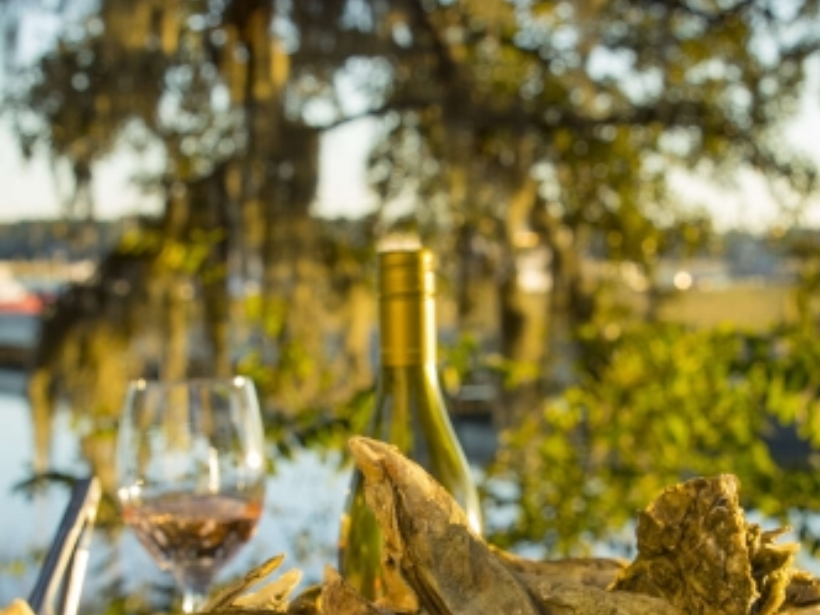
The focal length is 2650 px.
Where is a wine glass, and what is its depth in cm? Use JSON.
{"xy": [191, 475], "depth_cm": 159.3}
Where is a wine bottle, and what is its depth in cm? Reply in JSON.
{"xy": [406, 411], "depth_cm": 146.1}
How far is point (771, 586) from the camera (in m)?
1.067
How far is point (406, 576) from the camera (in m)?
1.056
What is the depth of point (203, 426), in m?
1.597
